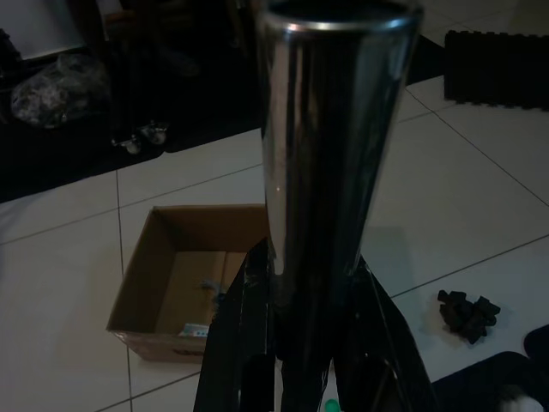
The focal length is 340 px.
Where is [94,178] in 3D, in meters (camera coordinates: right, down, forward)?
(-0.532, -0.092, 0.998)

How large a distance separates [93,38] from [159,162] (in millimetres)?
586

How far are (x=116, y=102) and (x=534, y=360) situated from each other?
1194mm

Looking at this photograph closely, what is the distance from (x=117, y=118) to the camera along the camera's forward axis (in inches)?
38.57

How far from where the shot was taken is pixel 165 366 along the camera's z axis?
2.092 ft

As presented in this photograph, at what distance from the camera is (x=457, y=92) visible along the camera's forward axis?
3.509 feet

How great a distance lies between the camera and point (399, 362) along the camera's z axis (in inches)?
2.40

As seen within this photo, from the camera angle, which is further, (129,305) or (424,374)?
(129,305)

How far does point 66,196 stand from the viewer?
95.8 cm

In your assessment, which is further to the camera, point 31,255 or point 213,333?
point 31,255

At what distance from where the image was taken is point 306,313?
0.066m

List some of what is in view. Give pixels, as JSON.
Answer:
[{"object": "shiny pole", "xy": [330, 136]}]

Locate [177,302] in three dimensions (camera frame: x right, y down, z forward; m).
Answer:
(-0.203, 0.195, 0.706)

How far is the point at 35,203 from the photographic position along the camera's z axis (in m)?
0.951

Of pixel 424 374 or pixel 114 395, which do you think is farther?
pixel 114 395

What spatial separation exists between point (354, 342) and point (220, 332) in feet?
0.084

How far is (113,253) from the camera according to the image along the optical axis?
0.818 metres

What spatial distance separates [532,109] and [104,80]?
140.7cm
